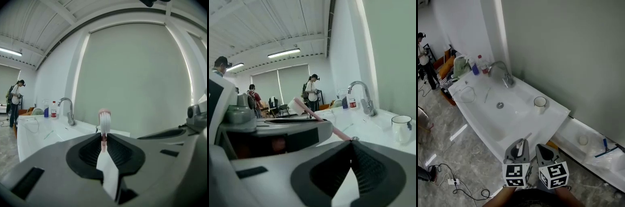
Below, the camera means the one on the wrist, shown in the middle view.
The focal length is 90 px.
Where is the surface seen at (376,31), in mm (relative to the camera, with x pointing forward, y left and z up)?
(568, -512, 650)

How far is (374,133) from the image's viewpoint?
0.44 metres

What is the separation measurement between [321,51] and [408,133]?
4.45 m

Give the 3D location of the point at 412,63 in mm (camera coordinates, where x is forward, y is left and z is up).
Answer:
(309, -551, 230)

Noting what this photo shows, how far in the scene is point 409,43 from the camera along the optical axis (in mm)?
287

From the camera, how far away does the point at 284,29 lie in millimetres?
2523

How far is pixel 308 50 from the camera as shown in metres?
3.90

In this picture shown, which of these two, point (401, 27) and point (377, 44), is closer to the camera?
point (401, 27)

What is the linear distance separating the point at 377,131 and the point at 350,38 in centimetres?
102.9

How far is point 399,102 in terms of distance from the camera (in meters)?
0.48

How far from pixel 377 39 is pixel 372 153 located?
941mm

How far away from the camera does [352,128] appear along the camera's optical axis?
0.76 meters

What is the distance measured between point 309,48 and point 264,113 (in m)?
3.21

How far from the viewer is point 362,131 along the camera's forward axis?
624 millimetres

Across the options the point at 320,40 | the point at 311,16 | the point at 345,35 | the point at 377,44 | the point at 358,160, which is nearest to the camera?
the point at 358,160

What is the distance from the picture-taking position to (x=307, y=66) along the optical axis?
4.13 m

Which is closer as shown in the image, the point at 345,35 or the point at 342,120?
the point at 342,120

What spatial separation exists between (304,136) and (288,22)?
3.11 m

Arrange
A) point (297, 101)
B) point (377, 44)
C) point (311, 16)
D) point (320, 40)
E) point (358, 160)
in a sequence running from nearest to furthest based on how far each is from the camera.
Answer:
point (358, 160) → point (297, 101) → point (377, 44) → point (311, 16) → point (320, 40)

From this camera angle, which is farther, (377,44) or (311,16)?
(311,16)

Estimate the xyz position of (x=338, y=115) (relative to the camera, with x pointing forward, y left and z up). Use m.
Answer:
(0.910, -0.251, -0.121)

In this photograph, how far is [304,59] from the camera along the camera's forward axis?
4.08 meters

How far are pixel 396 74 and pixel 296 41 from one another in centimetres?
338.5
